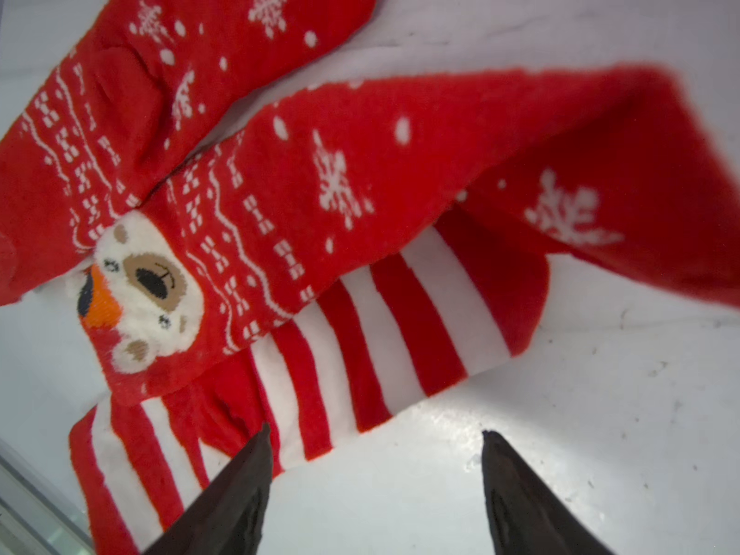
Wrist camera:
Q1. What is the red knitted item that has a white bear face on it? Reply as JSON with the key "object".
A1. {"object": "sock"}

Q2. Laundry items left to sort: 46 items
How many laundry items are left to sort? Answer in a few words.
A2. 46 items

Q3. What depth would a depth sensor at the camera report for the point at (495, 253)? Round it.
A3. 0.10 m

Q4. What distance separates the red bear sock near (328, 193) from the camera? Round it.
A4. 0.08 m

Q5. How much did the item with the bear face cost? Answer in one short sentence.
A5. The photo can't tell me how much it cost.

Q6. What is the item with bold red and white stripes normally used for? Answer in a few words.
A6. Keeping a foot warm

